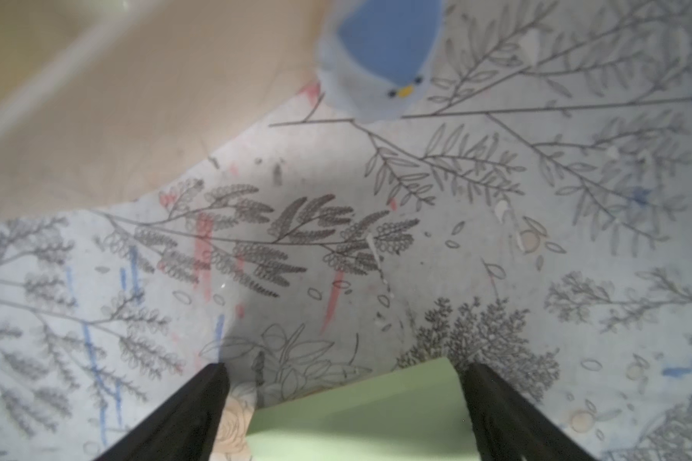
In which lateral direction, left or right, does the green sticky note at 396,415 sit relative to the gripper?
Right.
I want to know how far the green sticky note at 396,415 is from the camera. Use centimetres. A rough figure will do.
9cm.
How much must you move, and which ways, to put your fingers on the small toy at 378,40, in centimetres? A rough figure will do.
Right 1cm / up 10cm / back 0cm.
